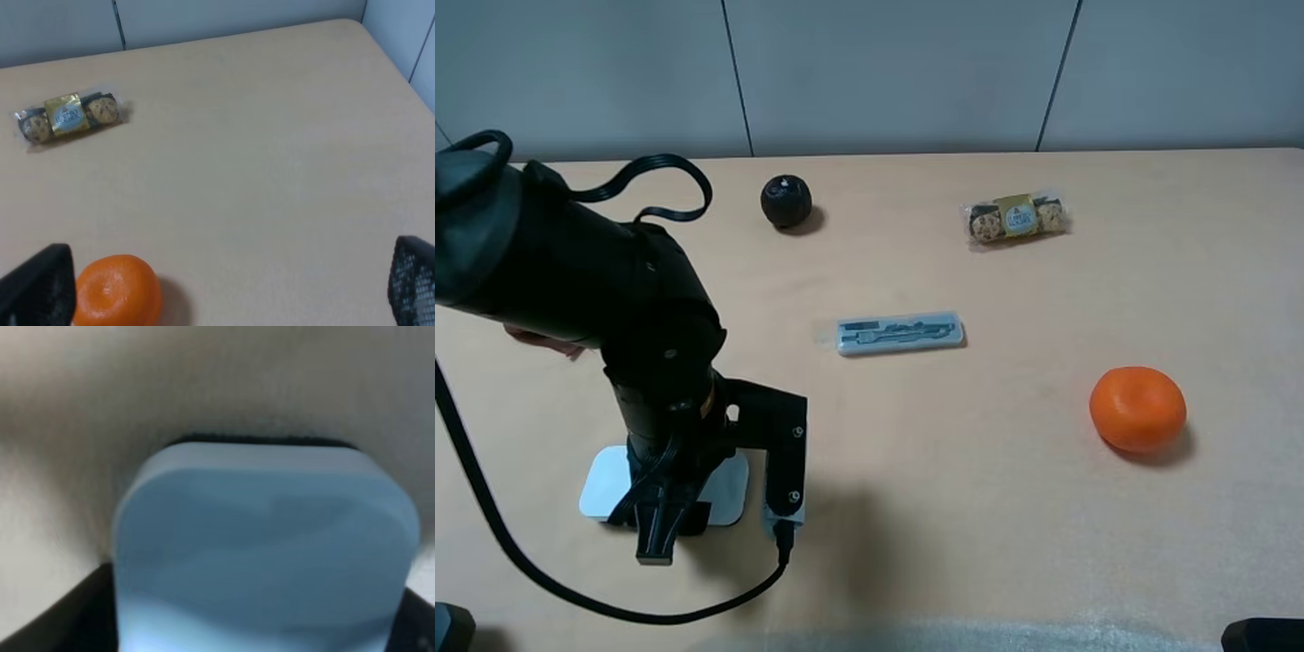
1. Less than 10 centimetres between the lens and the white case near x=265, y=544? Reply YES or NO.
YES
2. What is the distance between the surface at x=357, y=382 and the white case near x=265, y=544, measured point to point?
roughly 3.5 centimetres
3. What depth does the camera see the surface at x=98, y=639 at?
roughly 8.4 centimetres
